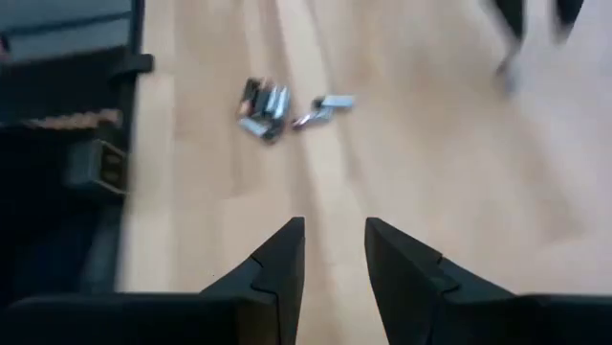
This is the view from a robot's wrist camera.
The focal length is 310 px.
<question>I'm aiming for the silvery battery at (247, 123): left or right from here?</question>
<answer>left</answer>
